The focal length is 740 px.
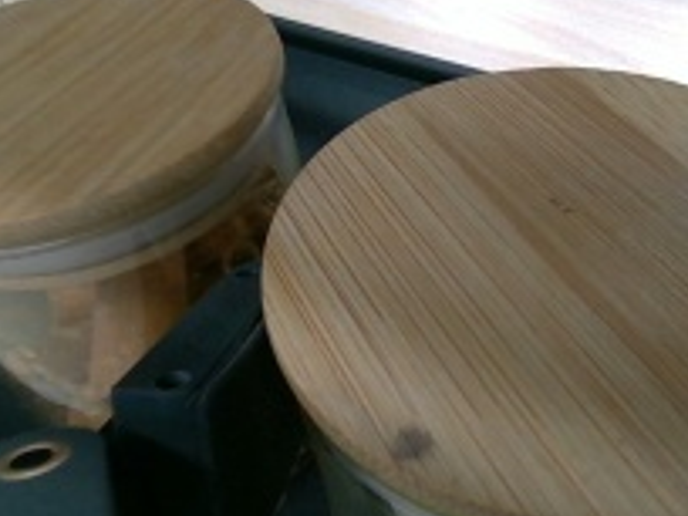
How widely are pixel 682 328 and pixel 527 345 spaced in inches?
0.60

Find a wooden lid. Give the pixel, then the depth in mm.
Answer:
(588, 298), 70 mm

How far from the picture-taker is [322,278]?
7.9 centimetres

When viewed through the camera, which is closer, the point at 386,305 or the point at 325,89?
the point at 386,305

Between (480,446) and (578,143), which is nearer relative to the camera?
(480,446)

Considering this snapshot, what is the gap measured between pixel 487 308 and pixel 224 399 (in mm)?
27

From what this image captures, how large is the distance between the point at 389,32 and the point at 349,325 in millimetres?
300

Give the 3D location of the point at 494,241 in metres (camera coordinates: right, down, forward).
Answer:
(0.016, -0.002, 0.078)

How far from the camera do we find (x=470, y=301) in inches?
2.86

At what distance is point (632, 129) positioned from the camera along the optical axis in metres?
0.09

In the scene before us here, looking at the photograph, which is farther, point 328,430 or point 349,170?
point 349,170

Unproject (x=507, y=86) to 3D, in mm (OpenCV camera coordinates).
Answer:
(24, -25, 104)

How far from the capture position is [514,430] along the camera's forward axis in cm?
6.1

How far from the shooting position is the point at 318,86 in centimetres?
31.4

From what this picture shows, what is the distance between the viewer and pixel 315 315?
75 mm

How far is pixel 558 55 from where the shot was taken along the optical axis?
31.4cm

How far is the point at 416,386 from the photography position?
0.07 metres
